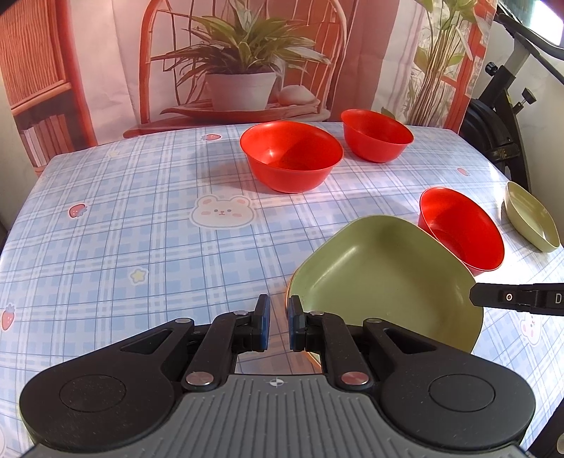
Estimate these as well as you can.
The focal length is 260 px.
Distance of the spot at 461,310 from the lens? In inches, please.
6.8 in

So how much further back is the spot at 491,216 than the spot at 462,295, then? In inches, please.
5.6 in

Camera distance of the spot at 372,151? In inches, please.
13.4 in

If you measured straight from the spot at 491,216 to the spot at 461,310 with a ruler, what would you get? In inches, please.
10.3 in

Tell me: the spot at 344,236 or the spot at 306,198, which is nearer the camera?
the spot at 344,236

